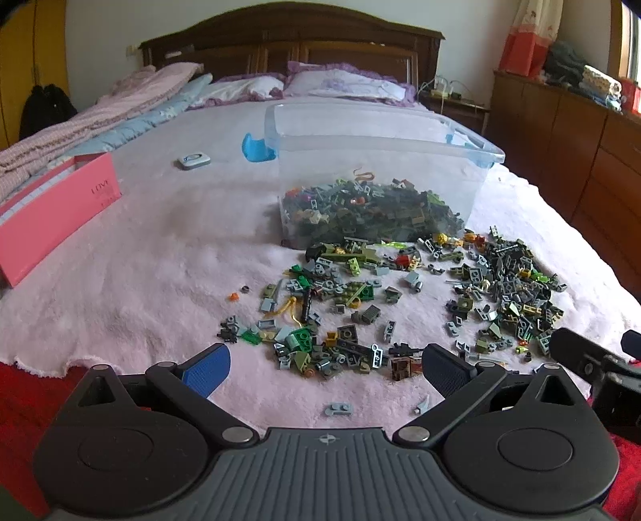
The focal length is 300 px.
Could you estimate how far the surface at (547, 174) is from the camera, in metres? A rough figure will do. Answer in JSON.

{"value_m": 1.23}

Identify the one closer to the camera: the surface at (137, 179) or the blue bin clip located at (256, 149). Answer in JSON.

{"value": "blue bin clip located at (256, 149)"}

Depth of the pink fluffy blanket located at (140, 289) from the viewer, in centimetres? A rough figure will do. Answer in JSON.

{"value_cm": 28}

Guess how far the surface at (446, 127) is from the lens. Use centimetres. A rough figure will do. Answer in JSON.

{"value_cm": 40}

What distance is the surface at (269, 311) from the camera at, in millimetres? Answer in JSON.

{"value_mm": 267}

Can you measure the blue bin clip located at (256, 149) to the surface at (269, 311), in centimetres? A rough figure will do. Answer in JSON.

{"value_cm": 18}

